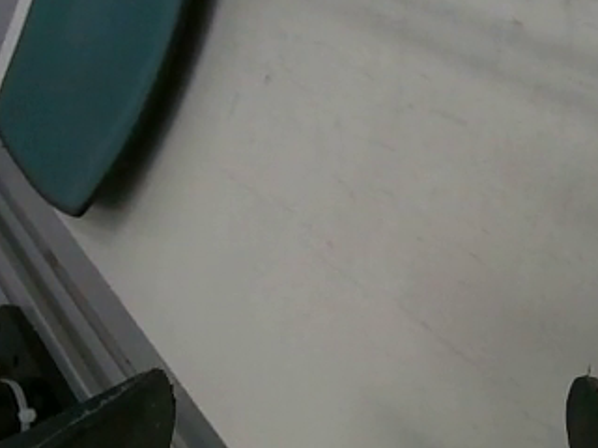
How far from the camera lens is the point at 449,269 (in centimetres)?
23.0

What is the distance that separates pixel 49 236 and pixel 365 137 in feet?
0.943

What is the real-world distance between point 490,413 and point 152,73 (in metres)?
0.235

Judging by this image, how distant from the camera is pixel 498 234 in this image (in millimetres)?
219

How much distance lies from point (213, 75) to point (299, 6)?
6.0 cm

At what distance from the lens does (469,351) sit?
21.7 cm

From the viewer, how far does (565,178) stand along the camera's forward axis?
0.206m

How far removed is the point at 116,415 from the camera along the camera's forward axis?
0.125 meters

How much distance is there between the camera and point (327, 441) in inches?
9.97

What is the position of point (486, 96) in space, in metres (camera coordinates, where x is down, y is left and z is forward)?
(-0.041, -0.060, 0.235)

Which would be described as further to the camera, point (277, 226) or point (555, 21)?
point (277, 226)

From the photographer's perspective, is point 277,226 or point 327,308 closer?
point 327,308

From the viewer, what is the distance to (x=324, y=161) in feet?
0.945

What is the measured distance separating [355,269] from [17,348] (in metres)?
0.271

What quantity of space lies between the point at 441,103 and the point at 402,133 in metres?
0.018

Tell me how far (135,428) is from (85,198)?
263 mm

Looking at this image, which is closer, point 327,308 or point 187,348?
point 327,308

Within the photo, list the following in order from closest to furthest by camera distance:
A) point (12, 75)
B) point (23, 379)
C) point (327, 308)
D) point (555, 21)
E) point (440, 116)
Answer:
point (555, 21) < point (440, 116) < point (327, 308) < point (23, 379) < point (12, 75)

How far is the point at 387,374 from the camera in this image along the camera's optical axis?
240 mm

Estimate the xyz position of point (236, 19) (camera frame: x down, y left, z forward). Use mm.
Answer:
(-93, 27, 357)

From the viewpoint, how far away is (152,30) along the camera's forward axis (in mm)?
371

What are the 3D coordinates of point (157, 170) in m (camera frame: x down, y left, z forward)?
(-0.025, 0.069, 0.382)

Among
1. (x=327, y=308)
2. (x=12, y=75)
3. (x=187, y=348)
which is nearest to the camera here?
(x=327, y=308)
